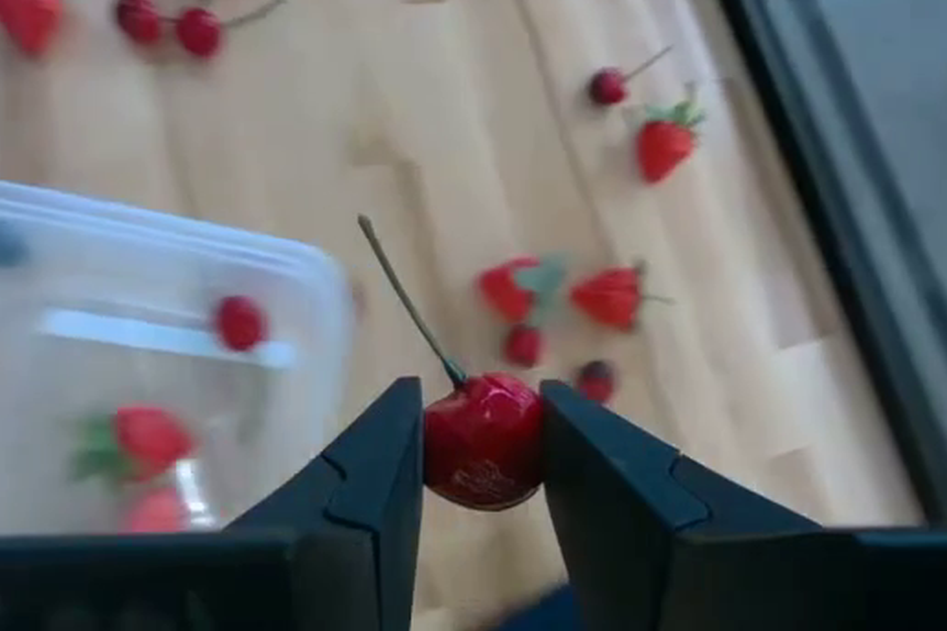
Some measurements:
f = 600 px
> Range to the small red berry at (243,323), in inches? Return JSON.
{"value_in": 10.9}
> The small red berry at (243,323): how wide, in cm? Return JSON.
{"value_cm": 2.3}
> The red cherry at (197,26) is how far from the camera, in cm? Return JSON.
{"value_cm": 30.8}
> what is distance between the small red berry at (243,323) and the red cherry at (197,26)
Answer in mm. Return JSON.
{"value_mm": 160}
